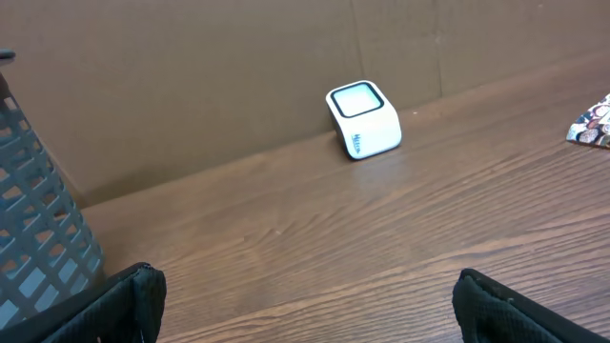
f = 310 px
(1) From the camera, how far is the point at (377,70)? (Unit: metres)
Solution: 0.593
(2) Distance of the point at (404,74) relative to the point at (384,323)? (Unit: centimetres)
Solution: 48.3
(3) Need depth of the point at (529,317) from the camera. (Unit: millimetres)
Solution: 66
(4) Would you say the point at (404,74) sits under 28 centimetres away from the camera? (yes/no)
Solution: no
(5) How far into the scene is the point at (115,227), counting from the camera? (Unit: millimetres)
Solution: 531
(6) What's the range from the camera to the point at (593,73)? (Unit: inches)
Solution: 21.0
